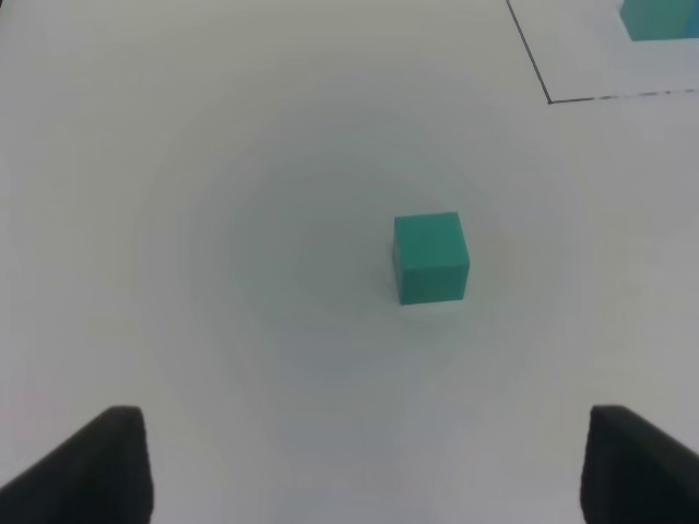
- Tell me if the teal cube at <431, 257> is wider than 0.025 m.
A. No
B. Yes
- B.
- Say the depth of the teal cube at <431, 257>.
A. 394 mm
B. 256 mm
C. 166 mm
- A.
